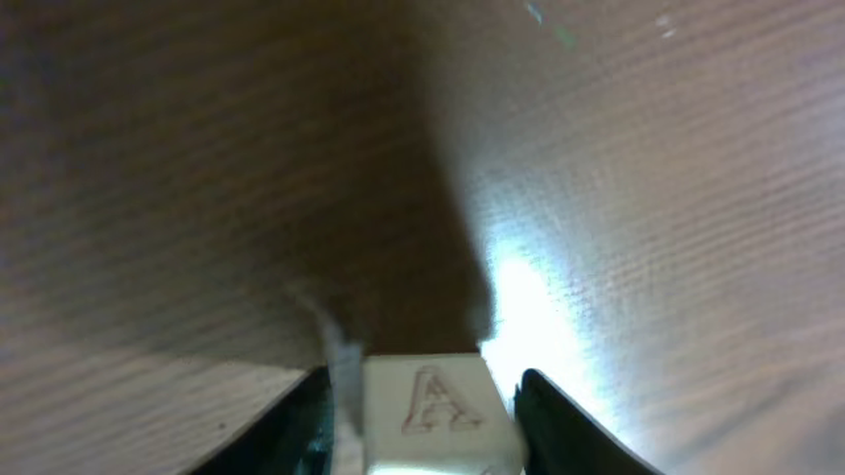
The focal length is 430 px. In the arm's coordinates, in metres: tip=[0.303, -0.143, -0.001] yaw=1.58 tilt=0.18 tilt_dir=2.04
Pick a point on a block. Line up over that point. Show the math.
Block: at (441, 430)
Where the gripper would land: (421, 389)
Gap right in the image ~ 0.002 m
Gap up in the image ~ 0.003 m
Image right, in the arm's axes = (cos(yaw), sin(yaw)) = (cos(1.58), sin(1.58)) = (-0.009, 1.000)
Image up, in the arm's axes = (-sin(yaw), cos(yaw)) = (-1.000, -0.009)
Move = gap right * image right + gap up * image up = 0.002 * (-0.009, 1.000) + 0.003 * (-1.000, -0.009) = (-0.003, 0.002) m
Goal = tip + move = (0.303, -0.143) + (-0.003, 0.002) = (0.300, -0.141) m
Distance to move = sqrt((-0.003)**2 + 0.002**2) = 0.004 m
Lined up before the move (within 0.02 m)? 0.004 < 0.02, so yes
